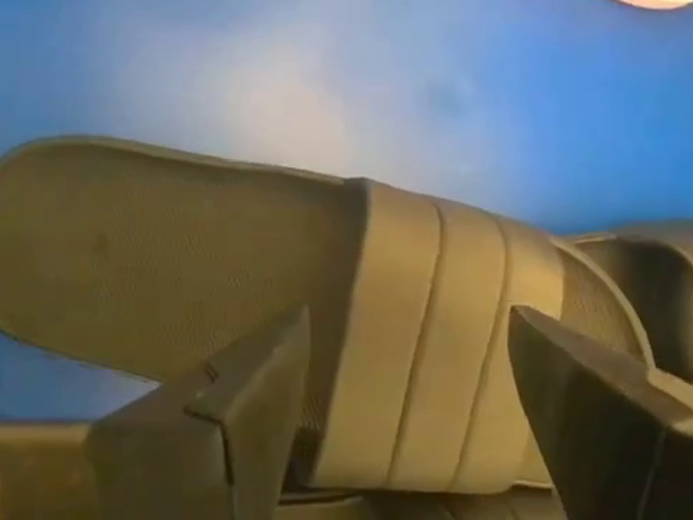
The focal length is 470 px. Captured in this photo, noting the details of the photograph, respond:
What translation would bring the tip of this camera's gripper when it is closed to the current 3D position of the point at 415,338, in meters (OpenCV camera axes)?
(0.005, 0.005, 0.027)

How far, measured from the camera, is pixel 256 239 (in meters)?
0.154

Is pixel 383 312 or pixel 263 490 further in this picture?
pixel 383 312

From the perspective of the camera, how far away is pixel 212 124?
185mm

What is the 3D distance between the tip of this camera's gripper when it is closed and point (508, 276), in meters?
0.048

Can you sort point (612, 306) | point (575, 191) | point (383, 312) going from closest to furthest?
point (383, 312) < point (612, 306) < point (575, 191)

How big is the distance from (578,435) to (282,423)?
51mm

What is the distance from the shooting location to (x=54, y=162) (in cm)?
14.8

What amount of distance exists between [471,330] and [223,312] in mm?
80

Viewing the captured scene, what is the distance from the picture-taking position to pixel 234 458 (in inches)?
2.63

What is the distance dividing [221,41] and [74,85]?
5.6 cm

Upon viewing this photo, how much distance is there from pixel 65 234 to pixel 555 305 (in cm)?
15.6

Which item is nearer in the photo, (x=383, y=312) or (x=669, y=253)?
(x=383, y=312)

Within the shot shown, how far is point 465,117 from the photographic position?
0.718 ft

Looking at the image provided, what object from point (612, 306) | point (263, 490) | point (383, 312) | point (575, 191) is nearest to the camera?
point (263, 490)

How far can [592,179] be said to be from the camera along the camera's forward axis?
0.243 m

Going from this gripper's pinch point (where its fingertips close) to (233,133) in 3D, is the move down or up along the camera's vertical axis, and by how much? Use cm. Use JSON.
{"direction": "up", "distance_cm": 6.8}

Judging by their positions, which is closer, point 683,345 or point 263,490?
point 263,490

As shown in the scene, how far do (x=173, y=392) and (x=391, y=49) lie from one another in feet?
0.602

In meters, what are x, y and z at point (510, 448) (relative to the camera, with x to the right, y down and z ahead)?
(0.054, 0.062, 0.150)

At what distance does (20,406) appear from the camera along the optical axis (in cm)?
17.3

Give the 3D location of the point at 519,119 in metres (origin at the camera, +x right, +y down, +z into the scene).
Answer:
(0.086, -0.070, 0.228)

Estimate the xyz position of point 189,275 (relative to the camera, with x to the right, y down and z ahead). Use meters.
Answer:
(-0.051, 0.005, 0.154)

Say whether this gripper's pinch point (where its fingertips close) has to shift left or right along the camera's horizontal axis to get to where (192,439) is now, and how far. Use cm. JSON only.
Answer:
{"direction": "left", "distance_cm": 3.3}

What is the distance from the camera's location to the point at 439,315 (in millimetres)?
136

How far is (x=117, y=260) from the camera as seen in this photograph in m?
0.151

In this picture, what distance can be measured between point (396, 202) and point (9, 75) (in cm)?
14.3
